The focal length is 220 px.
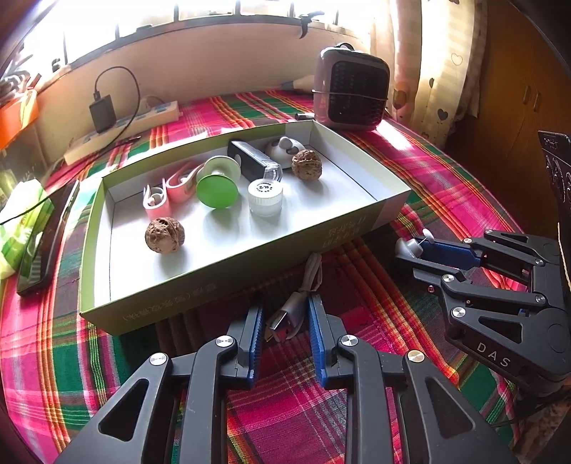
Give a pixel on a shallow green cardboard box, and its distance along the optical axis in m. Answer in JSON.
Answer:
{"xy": [228, 285], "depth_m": 0.119}

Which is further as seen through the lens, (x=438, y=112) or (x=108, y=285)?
(x=438, y=112)

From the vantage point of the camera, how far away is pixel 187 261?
0.463 ft

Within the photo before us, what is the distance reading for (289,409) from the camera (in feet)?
0.298

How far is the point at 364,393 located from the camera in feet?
0.166

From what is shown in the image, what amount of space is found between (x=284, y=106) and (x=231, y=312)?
0.396 metres

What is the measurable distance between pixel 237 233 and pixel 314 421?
0.439 feet

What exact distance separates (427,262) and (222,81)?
0.540m

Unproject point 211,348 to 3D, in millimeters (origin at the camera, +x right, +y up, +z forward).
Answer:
(-28, -40, 73)

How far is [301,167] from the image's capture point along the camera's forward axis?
0.187 m

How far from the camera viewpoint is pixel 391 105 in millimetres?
403

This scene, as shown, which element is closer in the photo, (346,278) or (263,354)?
(263,354)

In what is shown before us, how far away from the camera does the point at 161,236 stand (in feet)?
0.409

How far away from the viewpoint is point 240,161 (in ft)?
0.631

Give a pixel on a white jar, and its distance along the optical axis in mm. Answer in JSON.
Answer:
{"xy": [266, 197], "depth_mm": 158}

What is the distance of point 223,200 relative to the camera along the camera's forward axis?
0.548 feet

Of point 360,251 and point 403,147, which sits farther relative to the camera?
point 403,147

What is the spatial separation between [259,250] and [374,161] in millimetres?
138

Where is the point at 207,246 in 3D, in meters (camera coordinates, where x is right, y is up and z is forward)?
(-0.056, -0.003, 0.150)

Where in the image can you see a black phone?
(46, 243)

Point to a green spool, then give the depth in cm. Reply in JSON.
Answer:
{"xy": [216, 188], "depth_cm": 15.8}

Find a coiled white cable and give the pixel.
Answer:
(291, 314)
